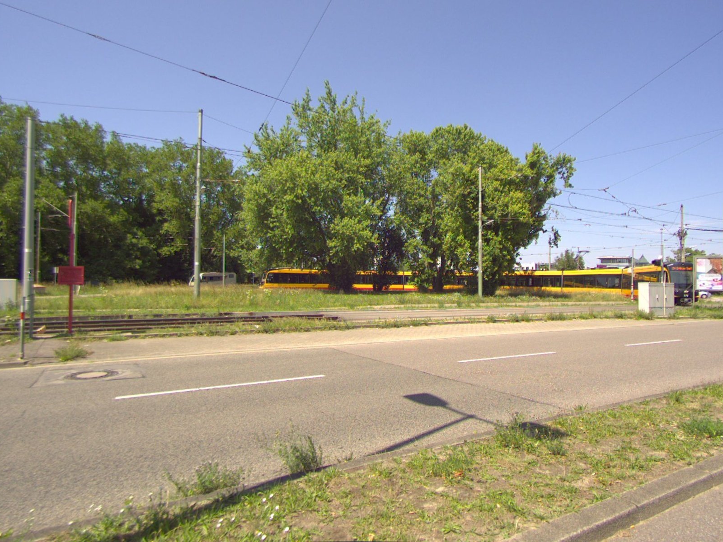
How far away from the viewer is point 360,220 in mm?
40262

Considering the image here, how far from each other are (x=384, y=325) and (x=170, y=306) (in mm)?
10151

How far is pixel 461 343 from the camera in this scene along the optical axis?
11.0 meters

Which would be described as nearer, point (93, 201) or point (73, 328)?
point (73, 328)

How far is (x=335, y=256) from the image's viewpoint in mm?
41386

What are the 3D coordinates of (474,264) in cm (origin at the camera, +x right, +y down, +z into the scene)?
(1083, -59, 4249)

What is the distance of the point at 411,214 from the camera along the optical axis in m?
51.9

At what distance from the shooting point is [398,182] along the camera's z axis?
51.1m

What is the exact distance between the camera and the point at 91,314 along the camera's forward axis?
1655 cm

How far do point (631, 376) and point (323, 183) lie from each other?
34.5 metres

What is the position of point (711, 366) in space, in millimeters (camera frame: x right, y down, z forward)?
(6318, 1656, 8022)

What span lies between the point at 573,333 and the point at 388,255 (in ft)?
148

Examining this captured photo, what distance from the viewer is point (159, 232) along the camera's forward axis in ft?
235

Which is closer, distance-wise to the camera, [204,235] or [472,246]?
[472,246]

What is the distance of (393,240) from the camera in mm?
58248

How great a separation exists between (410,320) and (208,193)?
203ft

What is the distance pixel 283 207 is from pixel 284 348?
37276mm

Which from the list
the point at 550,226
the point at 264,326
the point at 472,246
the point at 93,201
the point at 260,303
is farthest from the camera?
the point at 93,201

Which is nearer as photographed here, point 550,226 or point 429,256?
point 550,226

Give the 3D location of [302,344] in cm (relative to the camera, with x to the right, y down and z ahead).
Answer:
(-142, 171, 1065)

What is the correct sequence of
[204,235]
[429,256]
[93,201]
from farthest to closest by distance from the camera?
[204,235] > [93,201] > [429,256]

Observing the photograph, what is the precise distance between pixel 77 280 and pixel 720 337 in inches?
690

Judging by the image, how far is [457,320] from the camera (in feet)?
54.7
